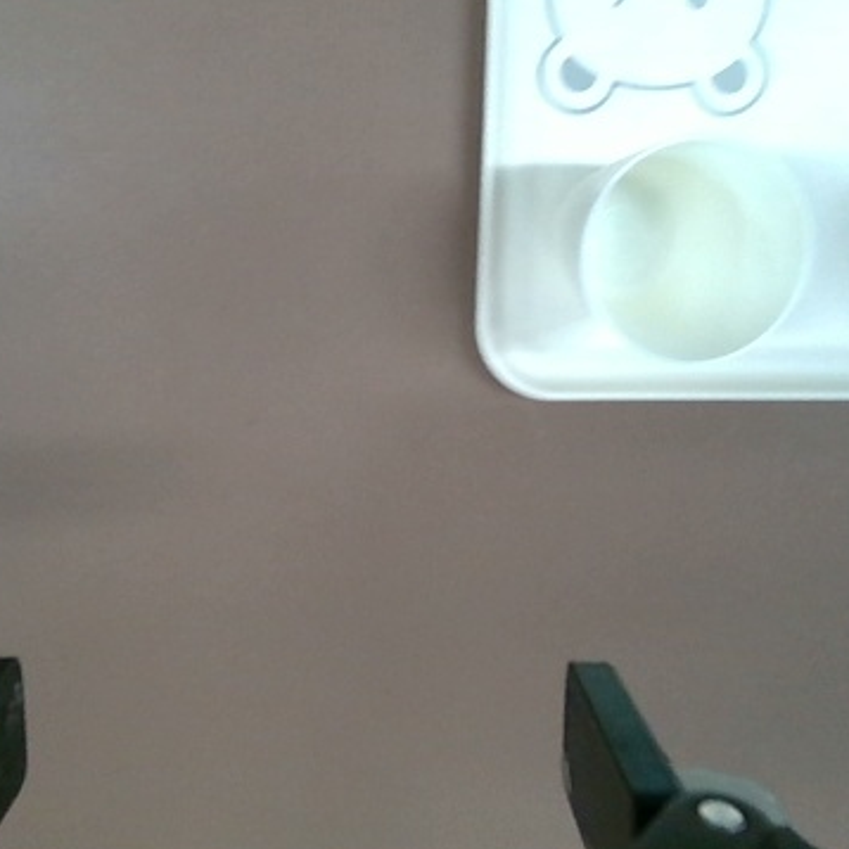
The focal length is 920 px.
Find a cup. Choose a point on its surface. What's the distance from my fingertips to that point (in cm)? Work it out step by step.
Where the fingertips would meet: at (293, 711), depth ≈ 16.4 cm
Cup: at (693, 233), depth ≈ 37.3 cm
Forward = object depth − fingertip depth = 37.3 − 16.4 = 20.9 cm
Right of the fingertips ≈ 15.0 cm
Down from the fingertips ≈ -11.5 cm
Straight-line distance = √(forward² + right² + down²) = √(20.9² + 15.0² + (-11.5)²) = 28.2 cm
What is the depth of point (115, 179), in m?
0.374
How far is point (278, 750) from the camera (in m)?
0.429
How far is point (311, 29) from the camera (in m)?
0.364
